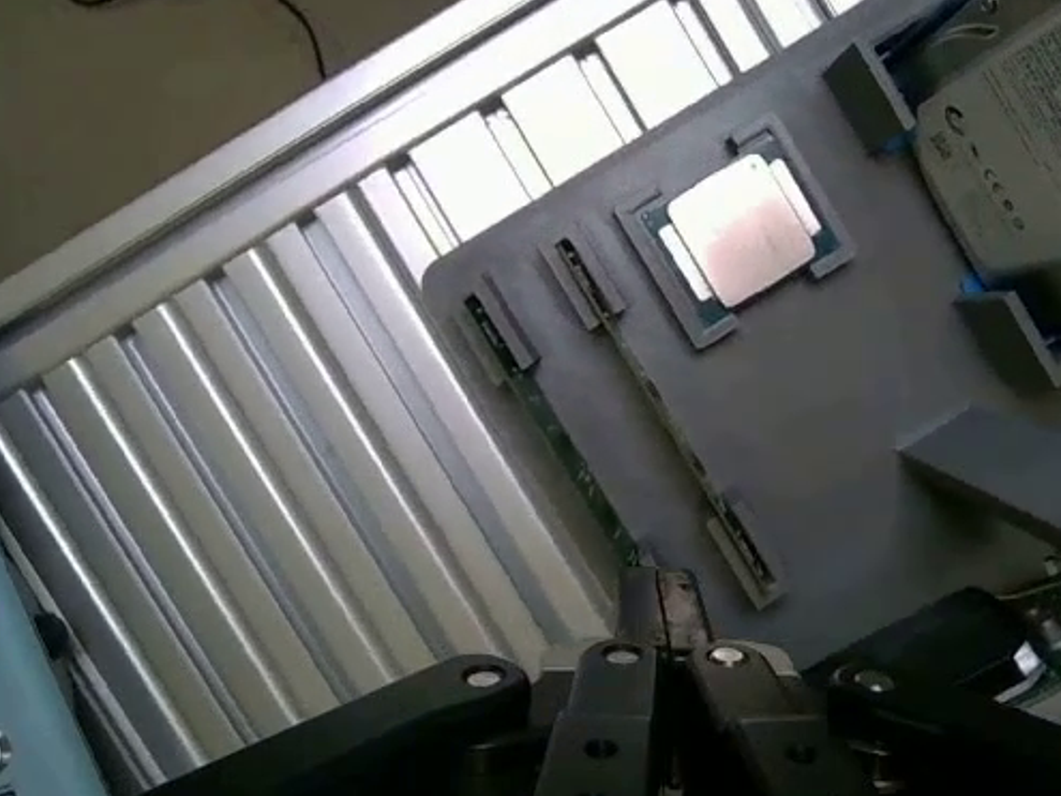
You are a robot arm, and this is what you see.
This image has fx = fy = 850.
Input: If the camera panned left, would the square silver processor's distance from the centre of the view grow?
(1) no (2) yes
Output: 2
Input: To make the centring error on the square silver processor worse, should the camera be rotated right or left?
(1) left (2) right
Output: 1
